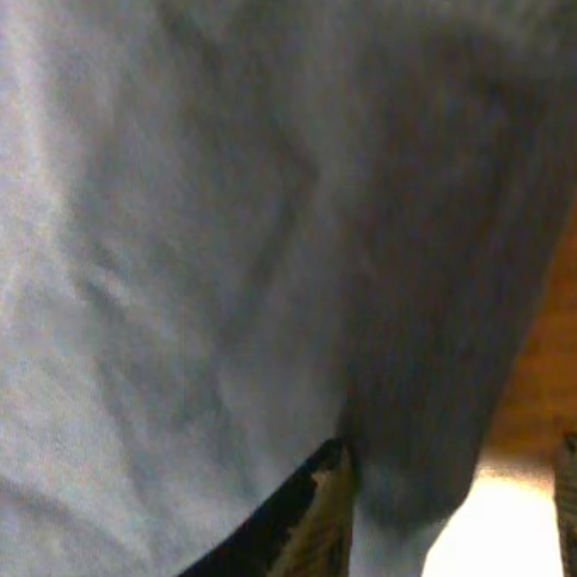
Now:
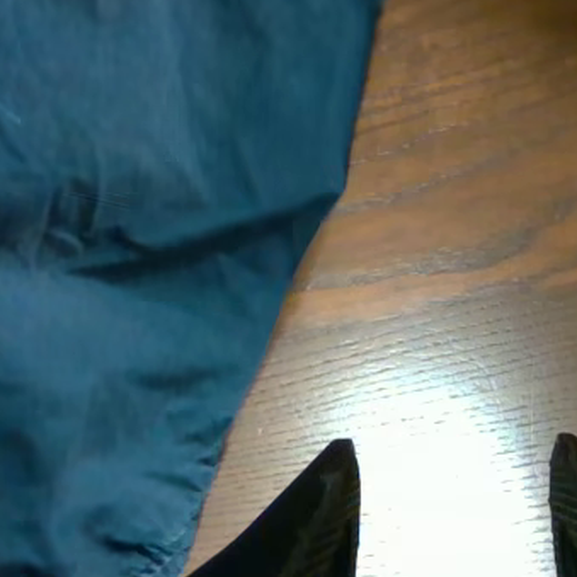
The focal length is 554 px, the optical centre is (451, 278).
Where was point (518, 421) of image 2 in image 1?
out of view
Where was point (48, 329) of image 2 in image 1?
out of view
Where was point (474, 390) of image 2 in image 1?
out of view
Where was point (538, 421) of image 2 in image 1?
out of view
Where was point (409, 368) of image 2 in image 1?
out of view
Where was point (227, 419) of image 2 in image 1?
out of view
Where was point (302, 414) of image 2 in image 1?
out of view
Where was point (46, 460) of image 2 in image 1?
out of view
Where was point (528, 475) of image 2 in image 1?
out of view
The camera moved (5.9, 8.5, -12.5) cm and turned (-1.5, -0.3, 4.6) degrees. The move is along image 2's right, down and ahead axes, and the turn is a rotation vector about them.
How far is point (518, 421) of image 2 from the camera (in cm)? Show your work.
In image 1: out of view, so can't triangulate
Depth by eye ≈ 23.7 cm
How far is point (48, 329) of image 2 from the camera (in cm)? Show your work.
In image 1: out of view, so can't triangulate
Depth by eye ≈ 25.3 cm
